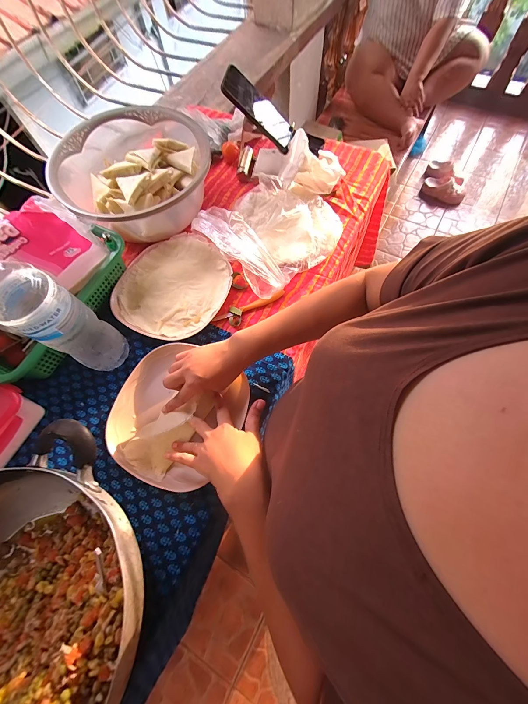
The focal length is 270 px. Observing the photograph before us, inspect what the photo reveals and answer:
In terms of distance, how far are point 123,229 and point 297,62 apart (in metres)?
1.104

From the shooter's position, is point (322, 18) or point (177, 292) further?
point (322, 18)

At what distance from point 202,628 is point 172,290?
3.985 ft

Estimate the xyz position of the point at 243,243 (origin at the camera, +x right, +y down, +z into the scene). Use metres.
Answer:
(-0.037, -0.199, 0.502)

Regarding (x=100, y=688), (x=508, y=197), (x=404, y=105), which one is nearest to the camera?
(x=100, y=688)

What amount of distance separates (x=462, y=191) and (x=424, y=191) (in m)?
0.212

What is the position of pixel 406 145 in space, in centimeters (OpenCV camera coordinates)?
(70.0, -101.1, 134.1)

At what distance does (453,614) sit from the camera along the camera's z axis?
130mm

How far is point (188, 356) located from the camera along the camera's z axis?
0.413 m

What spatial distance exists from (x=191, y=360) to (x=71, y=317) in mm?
165

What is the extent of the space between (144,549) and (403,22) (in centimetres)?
214.7

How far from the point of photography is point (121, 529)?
1.033 ft

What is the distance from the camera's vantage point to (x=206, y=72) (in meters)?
0.941

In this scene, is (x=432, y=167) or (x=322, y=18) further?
(x=432, y=167)

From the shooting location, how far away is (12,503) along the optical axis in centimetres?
38.1

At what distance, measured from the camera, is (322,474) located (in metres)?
0.211

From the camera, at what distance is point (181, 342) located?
48.5cm

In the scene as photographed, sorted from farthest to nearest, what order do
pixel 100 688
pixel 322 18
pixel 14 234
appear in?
pixel 322 18 > pixel 14 234 > pixel 100 688

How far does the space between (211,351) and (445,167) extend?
2.135 meters

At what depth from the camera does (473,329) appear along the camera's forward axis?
0.181 meters

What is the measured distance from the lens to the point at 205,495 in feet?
1.308

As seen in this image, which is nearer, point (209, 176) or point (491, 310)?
point (491, 310)

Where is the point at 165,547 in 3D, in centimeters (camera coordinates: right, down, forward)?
(-13.7, 27.2, 38.2)
